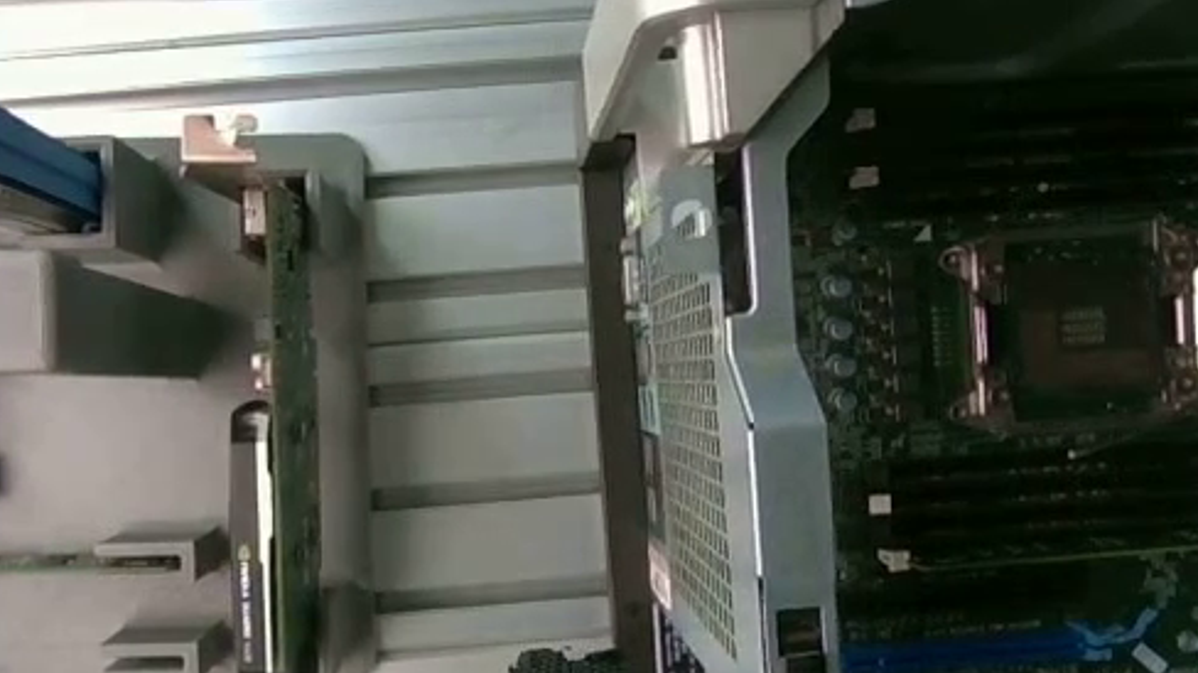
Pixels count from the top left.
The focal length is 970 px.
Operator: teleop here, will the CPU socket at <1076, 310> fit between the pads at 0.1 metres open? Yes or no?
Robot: yes
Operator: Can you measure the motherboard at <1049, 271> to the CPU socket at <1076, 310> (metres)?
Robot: 0.018 metres
